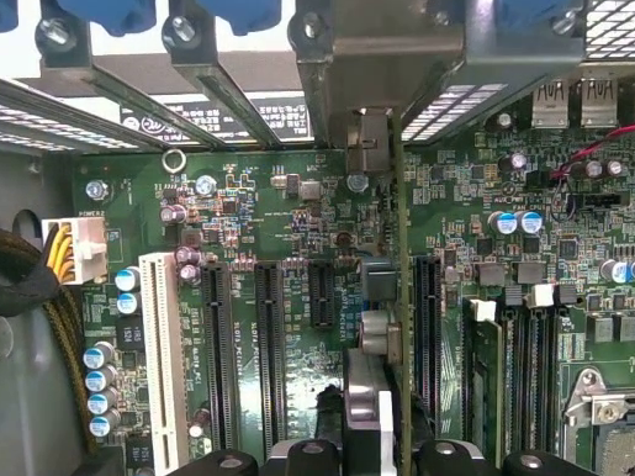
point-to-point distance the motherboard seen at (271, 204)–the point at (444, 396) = 10.3 centimeters.
